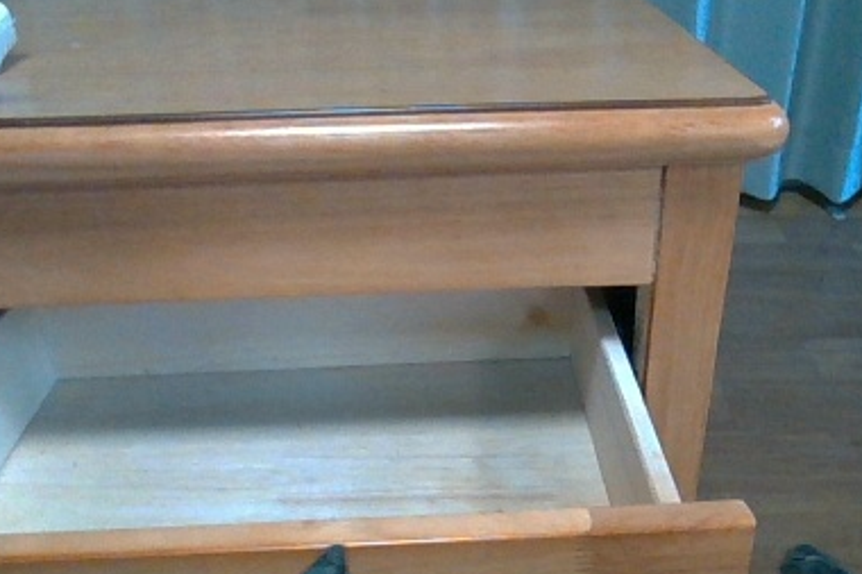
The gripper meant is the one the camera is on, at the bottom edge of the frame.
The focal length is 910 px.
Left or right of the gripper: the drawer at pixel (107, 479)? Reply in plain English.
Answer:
To bring the tool in line with the drawer at pixel (107, 479), nudge it left.
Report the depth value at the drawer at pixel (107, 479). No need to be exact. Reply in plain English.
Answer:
The drawer at pixel (107, 479) appears at a camera distance of 490 mm.
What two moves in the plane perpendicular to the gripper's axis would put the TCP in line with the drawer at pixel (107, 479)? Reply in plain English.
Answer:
The alignment correction needed for the drawer at pixel (107, 479) in the tool frame is 212 mm to the left and 230 mm down.
